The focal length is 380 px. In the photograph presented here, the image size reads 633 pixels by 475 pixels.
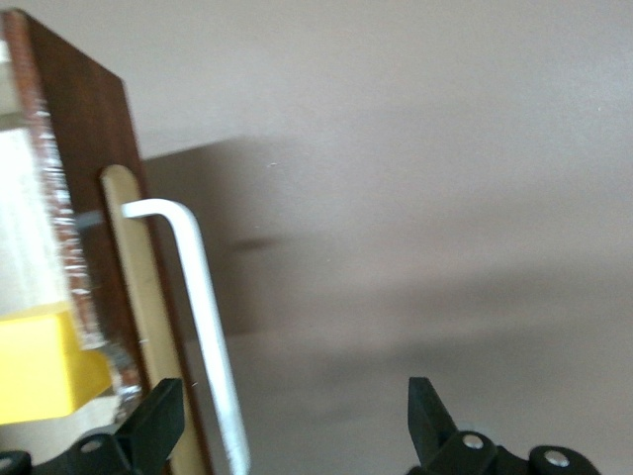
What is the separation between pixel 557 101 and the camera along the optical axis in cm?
31.3

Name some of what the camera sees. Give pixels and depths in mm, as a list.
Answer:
- block (39, 360): 181 mm
- handle (202, 317): 186 mm

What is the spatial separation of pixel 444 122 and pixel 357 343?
20.6 cm

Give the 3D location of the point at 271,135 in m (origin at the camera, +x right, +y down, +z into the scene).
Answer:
(-0.042, -0.093, 0.333)

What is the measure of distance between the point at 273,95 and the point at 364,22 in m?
0.098

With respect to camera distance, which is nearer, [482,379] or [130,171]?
[130,171]

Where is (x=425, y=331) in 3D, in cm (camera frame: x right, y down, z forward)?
(9.4, 7.9, 33.7)

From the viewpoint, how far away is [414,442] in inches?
5.44

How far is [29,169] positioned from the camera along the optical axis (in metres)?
0.247

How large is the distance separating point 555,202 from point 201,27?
338mm

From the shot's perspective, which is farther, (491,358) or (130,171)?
(491,358)

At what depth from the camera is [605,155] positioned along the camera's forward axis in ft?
1.029

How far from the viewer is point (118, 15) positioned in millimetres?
335

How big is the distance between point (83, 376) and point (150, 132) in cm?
22.7

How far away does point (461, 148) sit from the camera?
323mm

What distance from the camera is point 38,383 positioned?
0.595 feet

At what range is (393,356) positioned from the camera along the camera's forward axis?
13.45 inches
